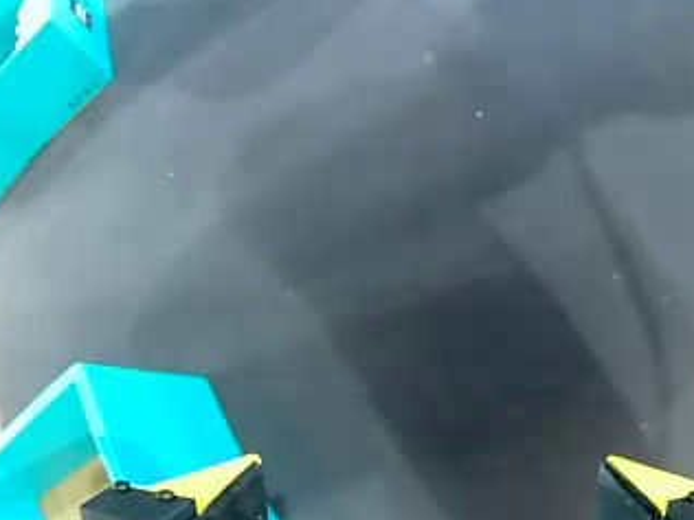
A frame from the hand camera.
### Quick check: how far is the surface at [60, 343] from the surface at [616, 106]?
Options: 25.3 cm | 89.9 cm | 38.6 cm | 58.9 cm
58.9 cm

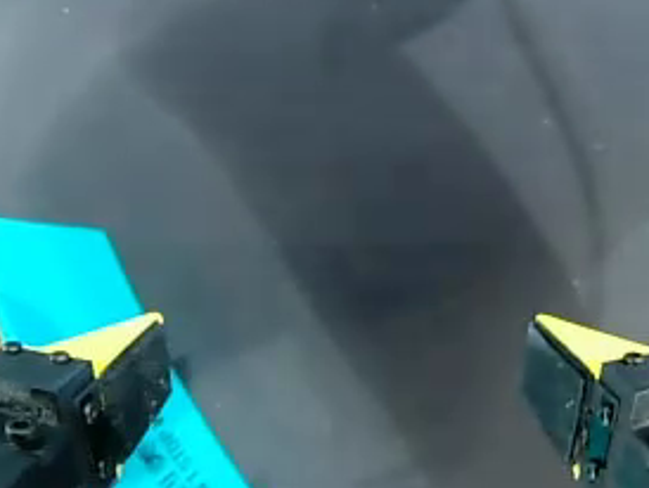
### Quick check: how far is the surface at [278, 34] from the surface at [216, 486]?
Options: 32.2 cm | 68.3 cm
32.2 cm

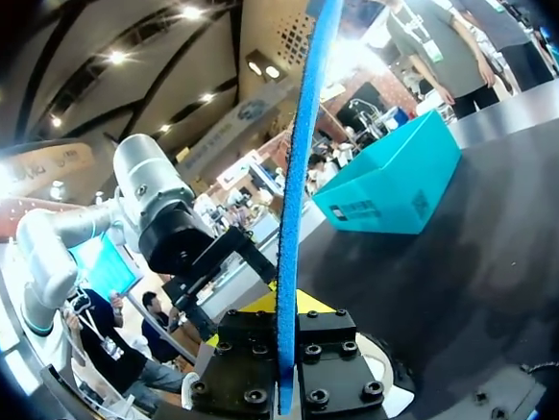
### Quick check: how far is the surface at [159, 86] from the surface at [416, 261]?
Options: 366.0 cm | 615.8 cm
615.8 cm

